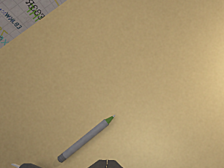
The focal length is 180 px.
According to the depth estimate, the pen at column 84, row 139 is twenty-three centimetres from the camera.
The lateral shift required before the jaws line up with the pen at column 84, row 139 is three centimetres to the left.
